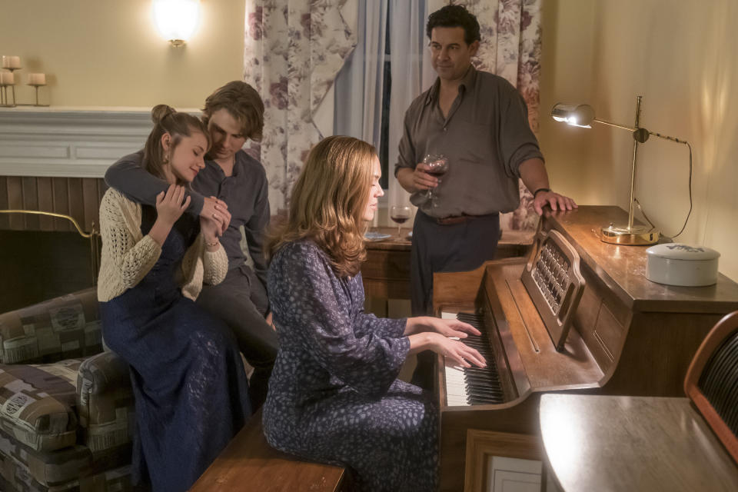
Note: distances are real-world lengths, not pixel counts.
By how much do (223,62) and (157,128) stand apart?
4.73 ft

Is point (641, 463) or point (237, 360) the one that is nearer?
point (641, 463)

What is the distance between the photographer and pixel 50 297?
13.4 ft

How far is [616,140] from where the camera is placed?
9.32ft

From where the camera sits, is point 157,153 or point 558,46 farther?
point 558,46

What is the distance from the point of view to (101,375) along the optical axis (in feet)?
7.42

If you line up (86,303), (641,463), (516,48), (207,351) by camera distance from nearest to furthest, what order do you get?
1. (641,463)
2. (207,351)
3. (86,303)
4. (516,48)

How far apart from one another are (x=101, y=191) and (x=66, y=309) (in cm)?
113

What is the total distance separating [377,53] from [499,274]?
1.62 metres

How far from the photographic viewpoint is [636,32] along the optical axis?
2.64 meters

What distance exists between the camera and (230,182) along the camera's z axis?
274cm

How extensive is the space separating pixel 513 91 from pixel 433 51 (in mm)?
350

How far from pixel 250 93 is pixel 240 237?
0.55m

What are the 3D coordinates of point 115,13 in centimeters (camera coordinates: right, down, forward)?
(-131, -120, 374)

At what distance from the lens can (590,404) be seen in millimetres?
1094

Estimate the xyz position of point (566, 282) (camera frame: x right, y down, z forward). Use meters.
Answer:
(0.50, 0.09, 1.82)

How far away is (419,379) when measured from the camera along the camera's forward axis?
9.91ft

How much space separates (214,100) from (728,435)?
214 cm

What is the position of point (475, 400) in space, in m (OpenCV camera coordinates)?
(0.24, 0.35, 1.64)

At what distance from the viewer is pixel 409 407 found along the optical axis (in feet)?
5.82

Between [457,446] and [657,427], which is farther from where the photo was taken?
[457,446]

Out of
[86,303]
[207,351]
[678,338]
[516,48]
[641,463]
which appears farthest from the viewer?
[516,48]

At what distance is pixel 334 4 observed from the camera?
3.44m
